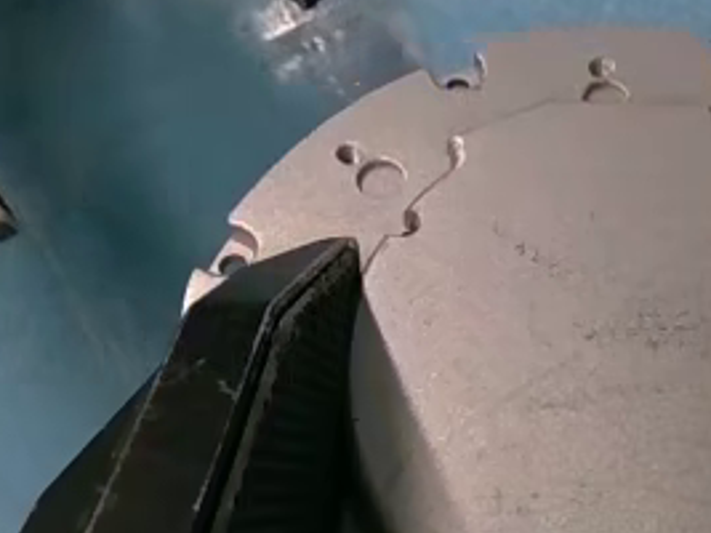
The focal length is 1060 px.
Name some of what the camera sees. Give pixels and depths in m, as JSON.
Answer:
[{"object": "lid", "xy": [651, 329], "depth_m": 0.091}]

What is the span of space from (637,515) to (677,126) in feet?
0.134

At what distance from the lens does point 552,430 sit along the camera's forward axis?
87mm

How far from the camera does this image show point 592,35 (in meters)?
0.116

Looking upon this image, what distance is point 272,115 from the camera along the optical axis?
0.641 ft

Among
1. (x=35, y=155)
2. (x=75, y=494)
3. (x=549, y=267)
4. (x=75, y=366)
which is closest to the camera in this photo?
(x=75, y=494)

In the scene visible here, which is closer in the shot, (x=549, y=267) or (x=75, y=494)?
(x=75, y=494)

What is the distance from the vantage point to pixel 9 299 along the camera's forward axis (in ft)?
0.640

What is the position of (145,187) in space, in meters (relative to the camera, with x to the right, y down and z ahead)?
(-0.037, -0.015, 0.197)

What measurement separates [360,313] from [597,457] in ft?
0.083

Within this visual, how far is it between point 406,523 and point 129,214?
123 mm

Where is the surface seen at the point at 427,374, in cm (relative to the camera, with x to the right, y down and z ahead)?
(0.6, 0.9, 9.2)

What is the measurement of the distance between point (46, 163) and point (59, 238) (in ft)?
0.058

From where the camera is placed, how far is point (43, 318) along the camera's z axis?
191mm

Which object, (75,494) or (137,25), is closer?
(75,494)

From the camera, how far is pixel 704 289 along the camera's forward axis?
9.3 cm

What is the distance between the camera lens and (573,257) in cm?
9.6

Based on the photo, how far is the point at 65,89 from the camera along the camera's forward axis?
0.704ft
